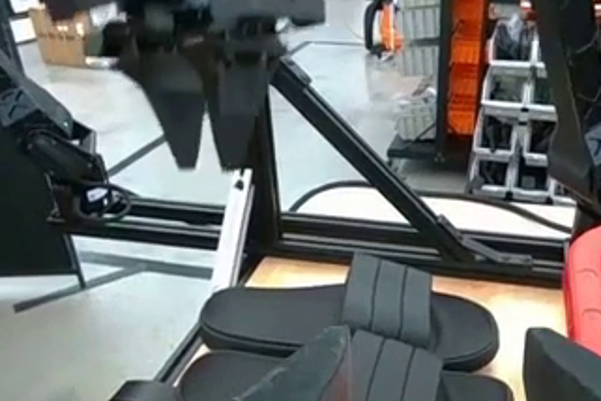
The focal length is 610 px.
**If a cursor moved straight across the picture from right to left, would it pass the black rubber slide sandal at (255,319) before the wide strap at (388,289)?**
No

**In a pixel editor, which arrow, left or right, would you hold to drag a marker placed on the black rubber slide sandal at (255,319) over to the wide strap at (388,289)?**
Right

